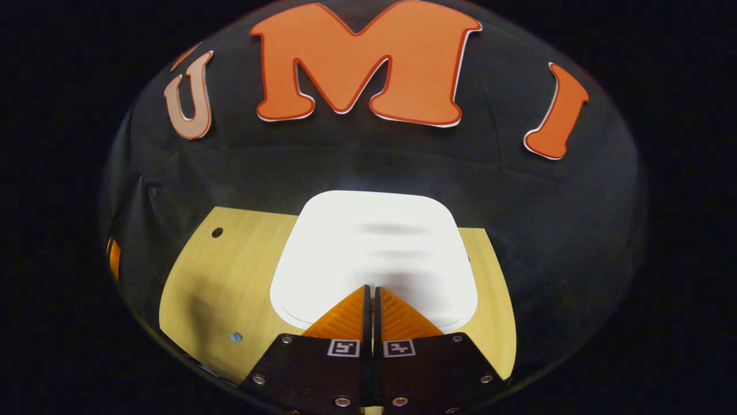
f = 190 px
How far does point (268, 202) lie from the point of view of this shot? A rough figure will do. Approximately 52 cm.
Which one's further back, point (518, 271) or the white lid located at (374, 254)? Point (518, 271), by depth.
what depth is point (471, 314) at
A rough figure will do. Approximately 13 cm.
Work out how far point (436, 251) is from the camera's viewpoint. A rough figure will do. I'd say 21 cm.
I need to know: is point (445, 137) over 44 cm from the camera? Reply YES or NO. NO
